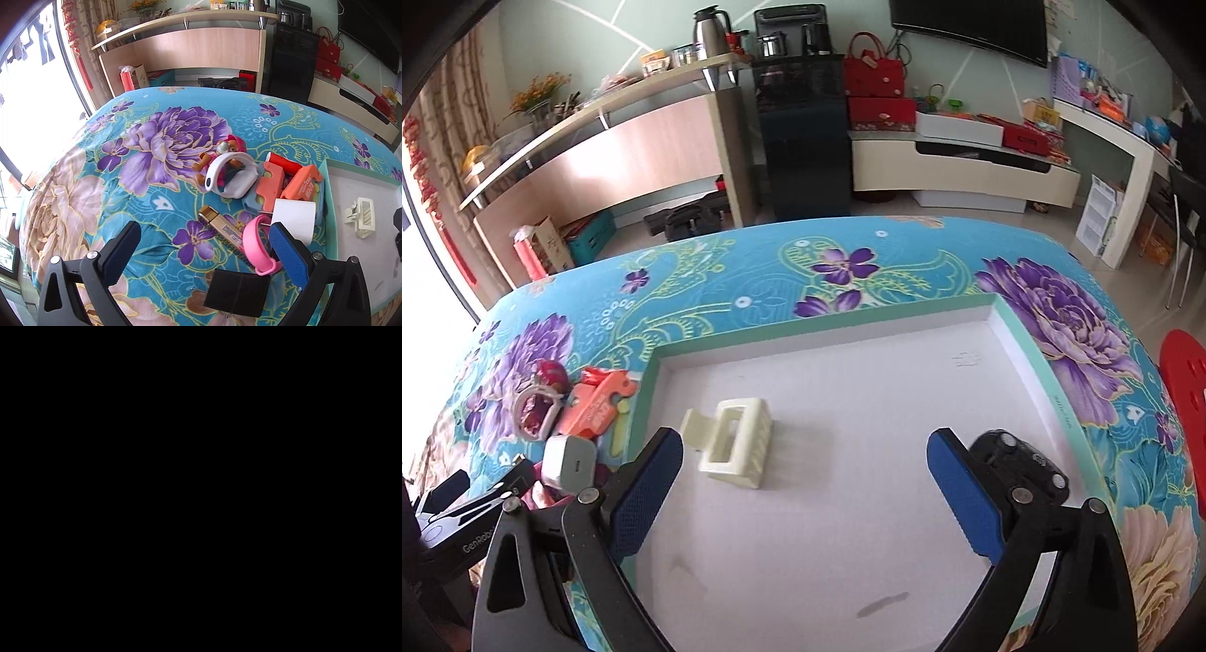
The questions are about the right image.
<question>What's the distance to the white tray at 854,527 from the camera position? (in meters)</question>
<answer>About 0.153 m from the camera.</answer>
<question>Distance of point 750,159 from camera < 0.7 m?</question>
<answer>no</answer>
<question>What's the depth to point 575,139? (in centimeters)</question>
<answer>Roughly 103.7 cm from the viewpoint.</answer>
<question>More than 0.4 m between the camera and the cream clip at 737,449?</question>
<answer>no</answer>
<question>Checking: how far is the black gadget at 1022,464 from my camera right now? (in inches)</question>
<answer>The depth is 5.2 in.</answer>
